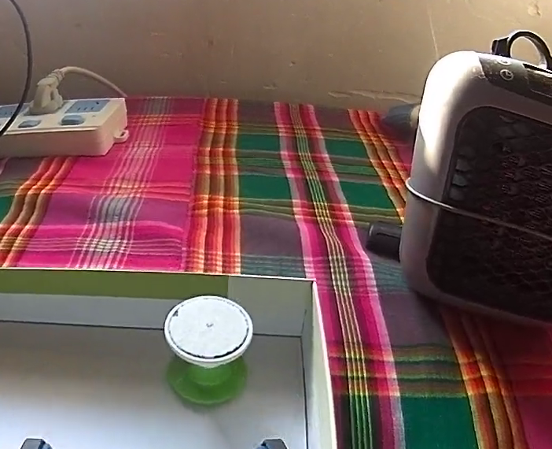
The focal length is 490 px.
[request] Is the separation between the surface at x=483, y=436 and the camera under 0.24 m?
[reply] yes
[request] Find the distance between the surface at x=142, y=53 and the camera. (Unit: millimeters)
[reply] around 491 mm
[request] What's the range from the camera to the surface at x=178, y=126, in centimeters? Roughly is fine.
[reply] around 43 cm
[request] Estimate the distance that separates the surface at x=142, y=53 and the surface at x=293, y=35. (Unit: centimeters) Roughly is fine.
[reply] around 16 cm
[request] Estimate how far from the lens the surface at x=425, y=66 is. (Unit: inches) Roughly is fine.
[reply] around 20 in
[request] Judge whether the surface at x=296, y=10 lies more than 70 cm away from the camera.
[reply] no
